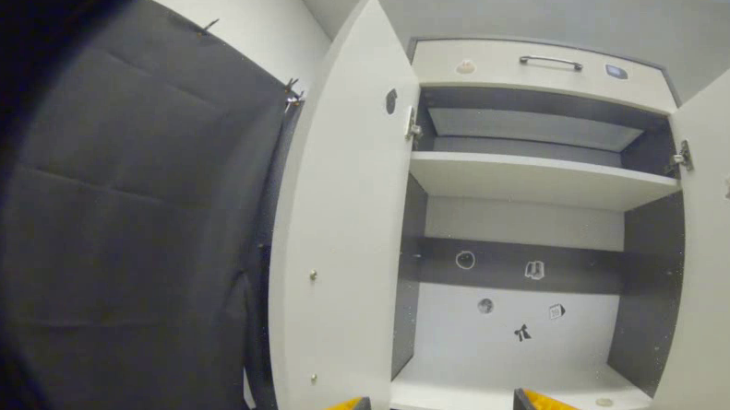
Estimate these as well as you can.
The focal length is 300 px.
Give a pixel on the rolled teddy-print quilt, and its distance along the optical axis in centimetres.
no rolled teddy-print quilt visible
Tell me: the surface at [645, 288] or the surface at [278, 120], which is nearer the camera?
the surface at [645, 288]
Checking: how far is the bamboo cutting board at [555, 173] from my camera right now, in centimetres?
bamboo cutting board not visible
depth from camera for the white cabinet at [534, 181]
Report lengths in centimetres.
48.2cm
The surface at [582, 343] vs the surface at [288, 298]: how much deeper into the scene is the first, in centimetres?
27.4cm
